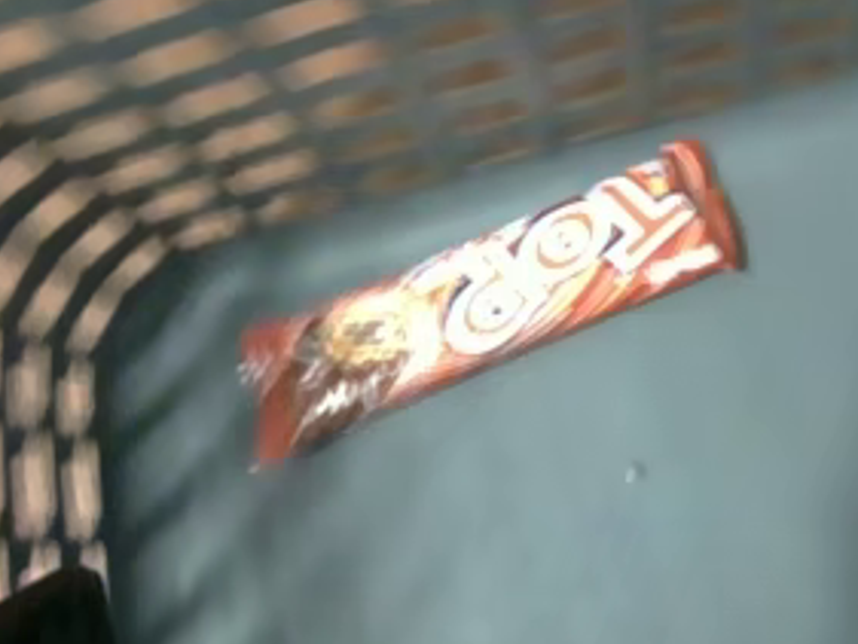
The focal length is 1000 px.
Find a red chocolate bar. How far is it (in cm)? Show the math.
Location: (578, 260)
Edges: (258, 394), (722, 197)
Size in pixels = sqrt((722 - 258)^2 + (394 - 197)^2) = 504 px
True size ≈ 17.6 cm
Depth = focal length * true size / size in pixels = 1000 * 17.6 / 504 = 34.9 cm
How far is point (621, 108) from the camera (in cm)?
34.1
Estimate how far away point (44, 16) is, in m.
0.244
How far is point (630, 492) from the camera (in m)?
0.332
